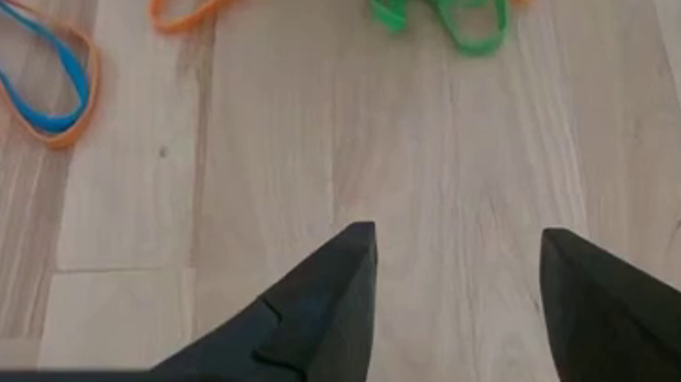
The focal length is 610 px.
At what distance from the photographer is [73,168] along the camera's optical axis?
22.5 cm

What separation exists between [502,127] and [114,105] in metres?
0.15

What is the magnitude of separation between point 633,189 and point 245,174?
0.475ft

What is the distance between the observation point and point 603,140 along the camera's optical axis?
22.5 cm

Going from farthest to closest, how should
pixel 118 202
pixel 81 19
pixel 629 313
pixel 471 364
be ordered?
pixel 81 19 → pixel 118 202 → pixel 471 364 → pixel 629 313

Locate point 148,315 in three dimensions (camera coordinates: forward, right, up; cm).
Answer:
(20.9, -6.2, -4.0)

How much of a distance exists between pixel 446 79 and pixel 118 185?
12.8 centimetres

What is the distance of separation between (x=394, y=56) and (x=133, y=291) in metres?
0.13

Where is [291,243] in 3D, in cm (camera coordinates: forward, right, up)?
(21.6, -1.6, -1.8)

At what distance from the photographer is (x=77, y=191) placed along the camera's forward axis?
0.731 feet

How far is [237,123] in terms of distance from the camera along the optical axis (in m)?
0.23

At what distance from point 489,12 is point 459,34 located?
0.061ft

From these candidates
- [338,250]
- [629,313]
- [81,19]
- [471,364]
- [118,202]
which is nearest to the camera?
[629,313]

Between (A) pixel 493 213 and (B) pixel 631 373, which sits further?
(A) pixel 493 213

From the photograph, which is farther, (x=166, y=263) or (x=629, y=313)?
(x=166, y=263)

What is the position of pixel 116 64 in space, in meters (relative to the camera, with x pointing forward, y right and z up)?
(0.239, -0.085, 0.049)

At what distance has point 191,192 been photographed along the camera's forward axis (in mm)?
222

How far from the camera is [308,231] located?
8.53 inches

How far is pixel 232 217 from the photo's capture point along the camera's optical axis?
21.9cm

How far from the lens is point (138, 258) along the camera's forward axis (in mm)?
215

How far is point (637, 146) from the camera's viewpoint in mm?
225
